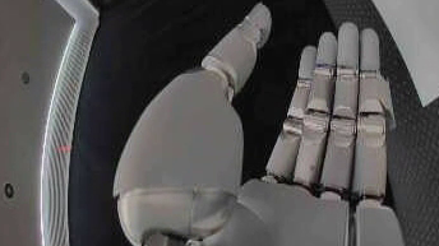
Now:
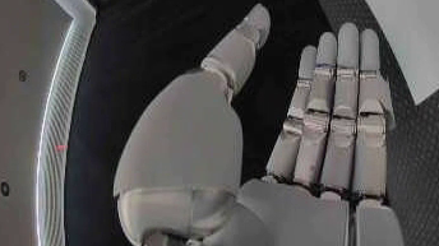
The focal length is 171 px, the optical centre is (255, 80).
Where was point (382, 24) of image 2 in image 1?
[388, 24]
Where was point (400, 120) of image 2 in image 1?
[405, 121]
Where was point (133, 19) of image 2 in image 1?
[135, 20]
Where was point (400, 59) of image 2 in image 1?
[406, 59]
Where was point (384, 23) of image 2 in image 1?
[391, 23]
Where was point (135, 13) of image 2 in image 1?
[138, 14]
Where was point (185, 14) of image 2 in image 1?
[188, 14]
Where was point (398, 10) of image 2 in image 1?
[405, 10]
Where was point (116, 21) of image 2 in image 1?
[119, 21]
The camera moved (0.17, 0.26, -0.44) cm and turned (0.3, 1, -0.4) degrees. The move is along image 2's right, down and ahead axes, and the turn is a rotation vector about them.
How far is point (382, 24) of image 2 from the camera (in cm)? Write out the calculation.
In image 1: (388, 24)
Lens distortion: too large to triangulate
Estimated depth: about 17.5 cm
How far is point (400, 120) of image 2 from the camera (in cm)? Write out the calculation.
In image 1: (405, 121)
Lens distortion: too large to triangulate
Estimated depth: about 17.6 cm
